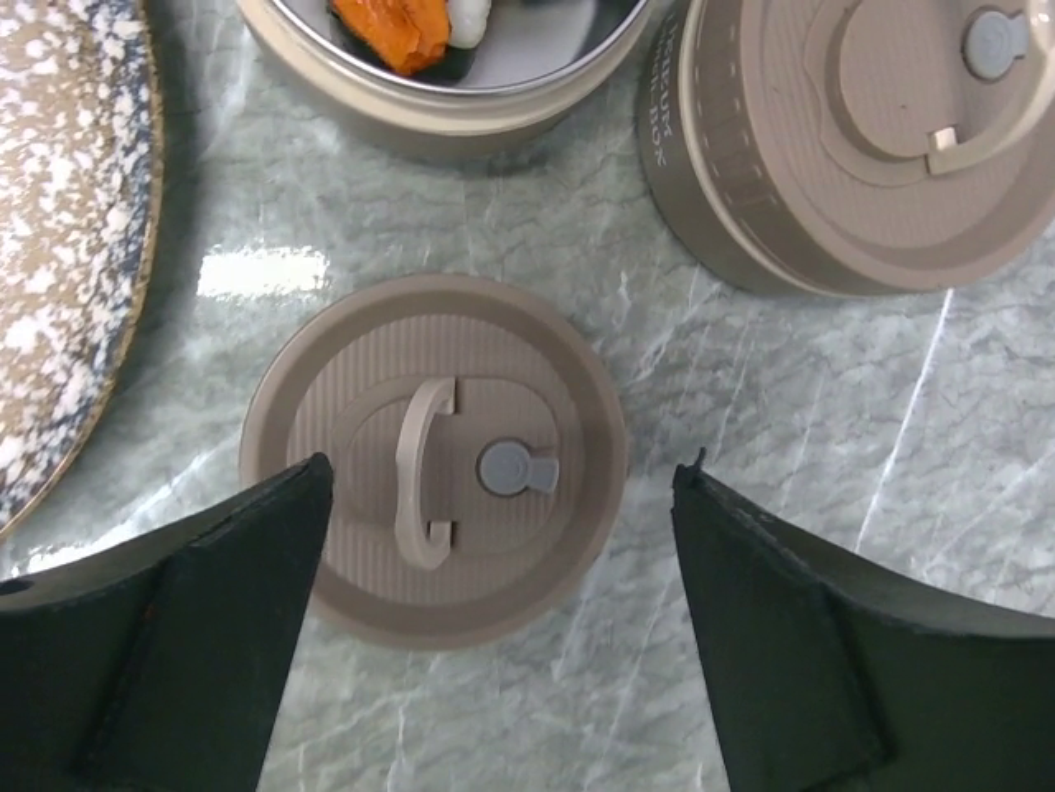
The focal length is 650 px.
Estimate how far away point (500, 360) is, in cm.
19.9
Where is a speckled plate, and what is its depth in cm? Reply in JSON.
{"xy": [78, 89], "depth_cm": 16.5}
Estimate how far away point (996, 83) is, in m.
0.168
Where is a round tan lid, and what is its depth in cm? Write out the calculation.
Location: (459, 408)
Opposite edges: (348, 298), (538, 614)
Span in pixels = √((538 − 348)² + (614 − 298)²) = 369 px
Physical span ≈ 11.3 cm
Distance = focal length × physical span ÷ span in pixels = 650 × 11.3 ÷ 369 = 19.9 cm
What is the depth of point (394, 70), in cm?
15.4
